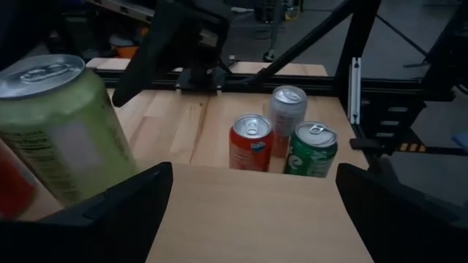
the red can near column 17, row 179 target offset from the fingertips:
Left by 19.6 centimeters, then down by 4.9 centimeters, then forward by 7.7 centimeters
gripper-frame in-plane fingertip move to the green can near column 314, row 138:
Right by 9.4 centimeters, then down by 5.7 centimeters
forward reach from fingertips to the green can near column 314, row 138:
19.5 centimeters
